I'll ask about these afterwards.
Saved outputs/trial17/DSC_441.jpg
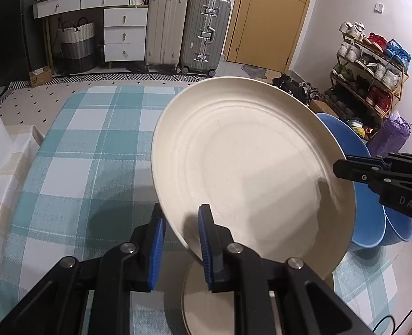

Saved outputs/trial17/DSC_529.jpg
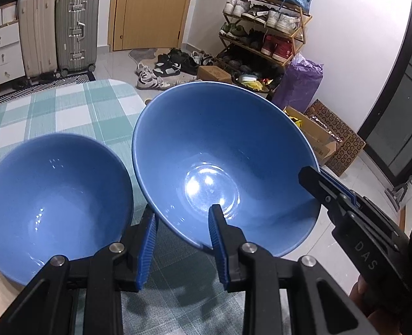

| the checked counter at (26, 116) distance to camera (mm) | 346 |
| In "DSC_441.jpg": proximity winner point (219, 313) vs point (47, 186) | point (219, 313) |
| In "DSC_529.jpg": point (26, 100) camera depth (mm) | 382 |
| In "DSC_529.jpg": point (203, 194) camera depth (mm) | 215 |
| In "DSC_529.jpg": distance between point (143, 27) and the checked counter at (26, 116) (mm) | 2546 |
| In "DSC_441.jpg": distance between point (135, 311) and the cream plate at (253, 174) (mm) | 222 |
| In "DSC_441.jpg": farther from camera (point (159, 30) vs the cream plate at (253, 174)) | point (159, 30) |
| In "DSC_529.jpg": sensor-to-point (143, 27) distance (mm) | 2132 |
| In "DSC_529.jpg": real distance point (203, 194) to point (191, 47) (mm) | 3080 |
